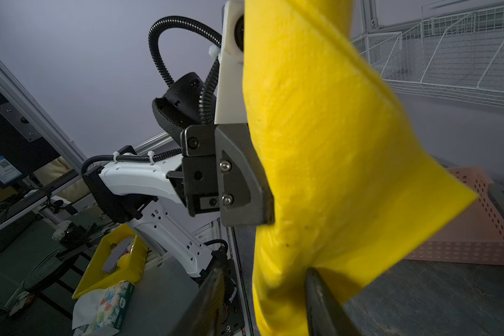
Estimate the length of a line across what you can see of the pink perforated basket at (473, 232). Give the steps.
Physical size ≈ 22.3 cm
Opposite edges: (468, 262), (474, 167)
Size in the image = √((474 - 468)² + (262 - 167)²) = 95 px
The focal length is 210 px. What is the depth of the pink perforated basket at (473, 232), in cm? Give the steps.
Distance from the camera = focal length · physical size / size in the image = 210 · 22.3 / 95 = 49.3 cm
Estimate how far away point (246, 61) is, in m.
0.08
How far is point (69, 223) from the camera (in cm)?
110.0
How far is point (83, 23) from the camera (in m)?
0.53
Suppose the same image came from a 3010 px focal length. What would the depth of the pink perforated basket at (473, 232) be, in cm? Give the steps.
Distance from the camera = focal length · physical size / size in the image = 3010 · 22.3 / 95 = 706.6 cm
